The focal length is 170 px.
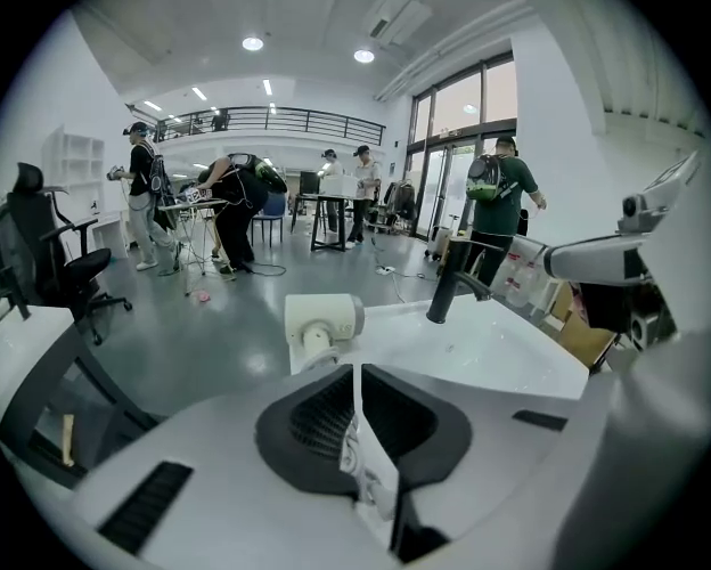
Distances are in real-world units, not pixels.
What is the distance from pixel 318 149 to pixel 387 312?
5866 mm

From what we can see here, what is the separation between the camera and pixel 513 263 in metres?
1.52

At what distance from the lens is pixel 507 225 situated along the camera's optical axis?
1088 millimetres

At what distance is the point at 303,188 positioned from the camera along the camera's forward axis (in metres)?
2.81

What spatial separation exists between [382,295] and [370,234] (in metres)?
2.81

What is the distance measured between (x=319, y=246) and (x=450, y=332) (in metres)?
2.15

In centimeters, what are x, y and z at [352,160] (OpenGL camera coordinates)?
(-8.9, 387.9, -460.8)

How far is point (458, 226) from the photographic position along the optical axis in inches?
118.02

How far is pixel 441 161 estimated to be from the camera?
317.4cm

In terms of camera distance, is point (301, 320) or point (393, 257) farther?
point (393, 257)

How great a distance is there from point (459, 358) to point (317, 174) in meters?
3.43

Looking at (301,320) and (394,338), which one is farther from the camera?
(394,338)

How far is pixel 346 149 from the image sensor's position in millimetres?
4439

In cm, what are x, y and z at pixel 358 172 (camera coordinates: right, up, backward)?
(4.6, 180.7, -245.6)

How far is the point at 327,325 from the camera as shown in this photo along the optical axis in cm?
23.5

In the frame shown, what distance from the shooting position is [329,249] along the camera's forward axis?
2353 millimetres

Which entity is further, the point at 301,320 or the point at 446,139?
the point at 446,139

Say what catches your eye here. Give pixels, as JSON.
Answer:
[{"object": "office chair", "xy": [48, 259]}]
